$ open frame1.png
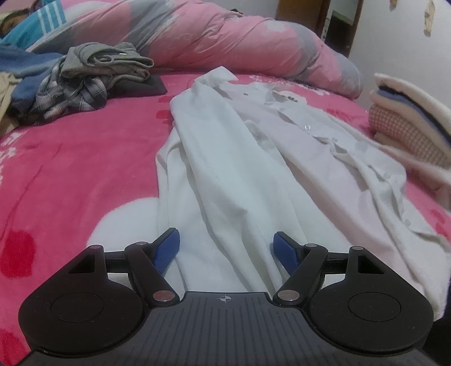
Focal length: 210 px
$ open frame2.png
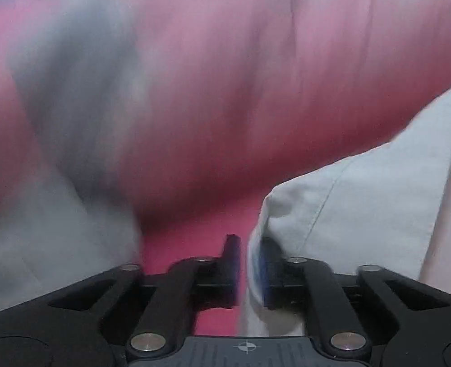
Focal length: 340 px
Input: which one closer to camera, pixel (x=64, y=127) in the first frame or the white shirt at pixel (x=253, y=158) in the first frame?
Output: The white shirt at pixel (x=253, y=158) in the first frame, I think.
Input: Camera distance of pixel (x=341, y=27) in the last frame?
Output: It's roughly 34.6 cm from the lens.
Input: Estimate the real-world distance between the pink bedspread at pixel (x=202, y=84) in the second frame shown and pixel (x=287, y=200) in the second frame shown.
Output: The distance is about 20.0 cm.
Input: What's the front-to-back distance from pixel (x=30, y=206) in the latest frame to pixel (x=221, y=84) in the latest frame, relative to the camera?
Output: By about 7.7 cm.
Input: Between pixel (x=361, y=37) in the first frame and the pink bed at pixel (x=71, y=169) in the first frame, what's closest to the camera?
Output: Going with the pink bed at pixel (x=71, y=169) in the first frame.
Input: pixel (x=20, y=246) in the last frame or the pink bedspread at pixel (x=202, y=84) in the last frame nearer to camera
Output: Pixel (x=20, y=246) in the last frame is the nearer one.
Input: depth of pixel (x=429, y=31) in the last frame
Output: Looks like 37.2 cm.
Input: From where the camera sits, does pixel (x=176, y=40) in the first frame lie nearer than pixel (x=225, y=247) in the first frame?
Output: No.
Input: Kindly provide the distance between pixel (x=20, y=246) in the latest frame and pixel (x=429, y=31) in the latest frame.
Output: approx 52.4 cm
